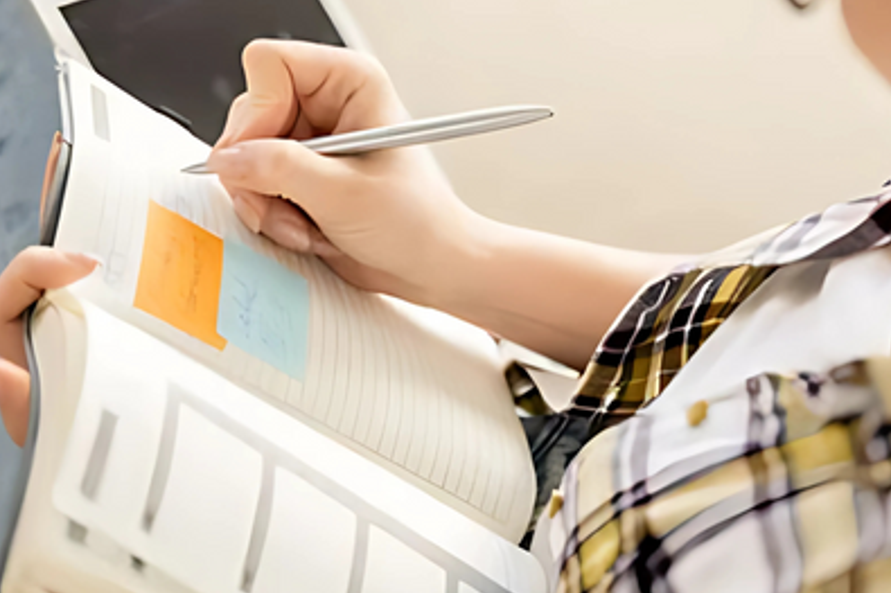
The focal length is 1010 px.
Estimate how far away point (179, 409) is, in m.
0.28
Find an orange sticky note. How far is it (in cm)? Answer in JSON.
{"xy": [181, 276], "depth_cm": 32.8}
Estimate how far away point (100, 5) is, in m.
0.50
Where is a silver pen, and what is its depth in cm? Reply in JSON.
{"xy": [422, 129], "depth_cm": 36.5}
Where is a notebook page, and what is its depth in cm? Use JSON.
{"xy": [332, 325], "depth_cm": 36.6}
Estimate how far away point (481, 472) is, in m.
0.37
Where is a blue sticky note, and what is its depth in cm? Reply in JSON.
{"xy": [265, 310], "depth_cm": 34.5}
